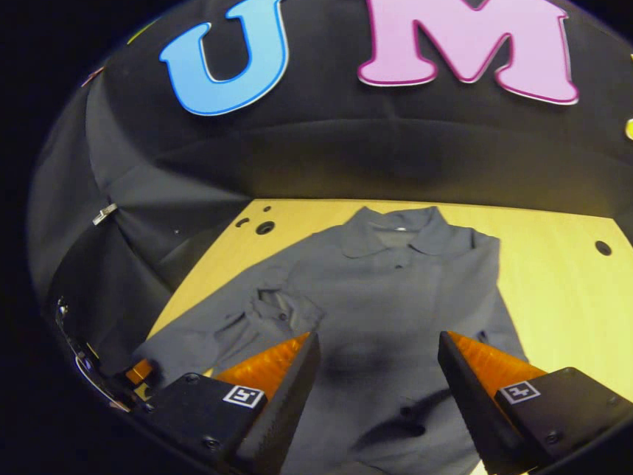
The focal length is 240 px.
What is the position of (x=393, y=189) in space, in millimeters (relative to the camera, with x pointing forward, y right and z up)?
(512, 174, 125)

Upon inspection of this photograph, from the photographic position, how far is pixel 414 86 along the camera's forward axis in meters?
0.270

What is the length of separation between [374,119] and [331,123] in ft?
0.261

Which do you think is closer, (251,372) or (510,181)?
(251,372)

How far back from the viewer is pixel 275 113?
395 mm

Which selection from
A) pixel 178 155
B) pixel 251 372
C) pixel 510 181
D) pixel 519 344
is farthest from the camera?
pixel 178 155

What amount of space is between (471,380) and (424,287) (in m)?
0.297

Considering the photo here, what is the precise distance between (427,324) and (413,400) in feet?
0.420

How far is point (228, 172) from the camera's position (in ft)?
1.895

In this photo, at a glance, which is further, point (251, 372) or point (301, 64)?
point (301, 64)

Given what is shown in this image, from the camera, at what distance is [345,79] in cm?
29.6

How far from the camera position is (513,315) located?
25.3 centimetres

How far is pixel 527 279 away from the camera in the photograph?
286mm

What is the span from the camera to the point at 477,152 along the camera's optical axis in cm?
33.4

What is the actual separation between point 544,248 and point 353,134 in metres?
0.471

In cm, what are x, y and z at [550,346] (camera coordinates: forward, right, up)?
(18.0, 32.6, -19.1)

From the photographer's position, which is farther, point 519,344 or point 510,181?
point 510,181

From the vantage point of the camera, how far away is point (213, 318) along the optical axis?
0.402 meters

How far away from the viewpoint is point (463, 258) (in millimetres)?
360

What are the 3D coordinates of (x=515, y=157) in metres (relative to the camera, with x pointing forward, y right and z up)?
(0.303, 0.362, 0.178)

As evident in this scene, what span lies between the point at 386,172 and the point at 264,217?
37.0cm

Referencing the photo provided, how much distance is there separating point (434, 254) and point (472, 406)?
1.222 feet

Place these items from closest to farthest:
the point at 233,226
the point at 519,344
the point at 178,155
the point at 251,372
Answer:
the point at 251,372 → the point at 519,344 → the point at 178,155 → the point at 233,226
